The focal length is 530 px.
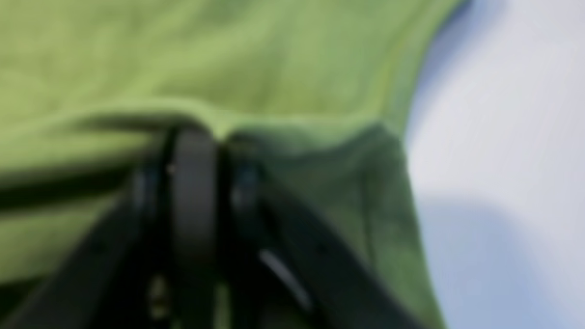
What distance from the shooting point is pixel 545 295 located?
18.6 cm

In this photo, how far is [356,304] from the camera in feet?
0.237

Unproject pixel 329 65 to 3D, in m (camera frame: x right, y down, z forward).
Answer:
(0.012, -0.035, 0.195)

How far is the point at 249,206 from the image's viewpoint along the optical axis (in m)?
0.093

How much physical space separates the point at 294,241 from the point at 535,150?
5.44 inches

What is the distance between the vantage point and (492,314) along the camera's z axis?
185 millimetres

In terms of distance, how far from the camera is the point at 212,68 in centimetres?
19.7

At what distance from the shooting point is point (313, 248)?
8.4 centimetres

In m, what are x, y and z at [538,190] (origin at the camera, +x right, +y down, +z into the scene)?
(0.082, 0.010, 0.192)

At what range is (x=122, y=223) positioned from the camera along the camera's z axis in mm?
86

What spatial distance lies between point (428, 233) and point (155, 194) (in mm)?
122

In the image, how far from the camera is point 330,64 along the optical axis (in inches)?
7.69

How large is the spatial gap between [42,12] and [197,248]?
16.4cm

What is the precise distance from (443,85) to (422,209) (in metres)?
0.045

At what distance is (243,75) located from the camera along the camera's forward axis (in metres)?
0.196

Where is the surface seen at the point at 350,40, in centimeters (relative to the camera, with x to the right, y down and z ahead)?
(1.9, -4.4, 19.8)
